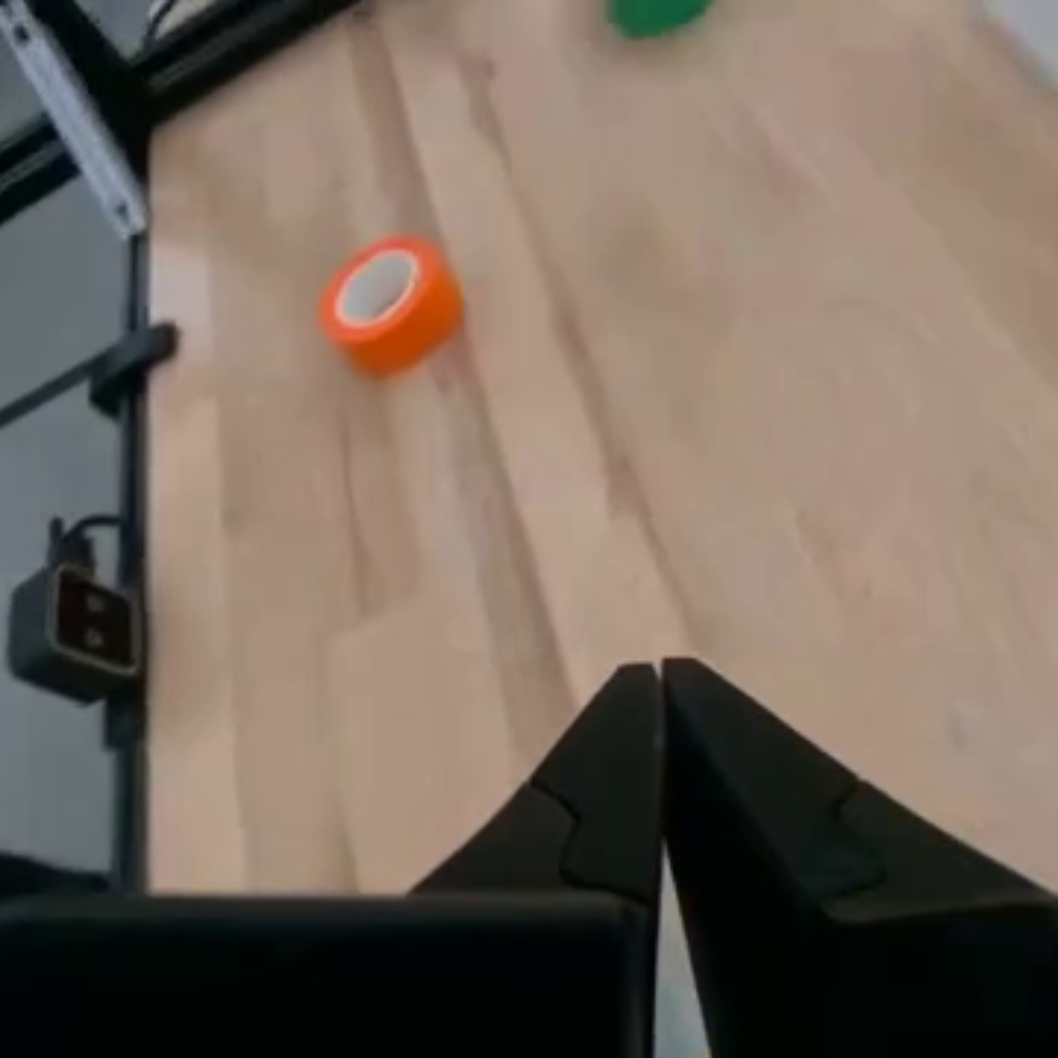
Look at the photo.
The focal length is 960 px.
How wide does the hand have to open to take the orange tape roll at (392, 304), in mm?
59 mm
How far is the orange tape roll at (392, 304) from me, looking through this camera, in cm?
44 cm
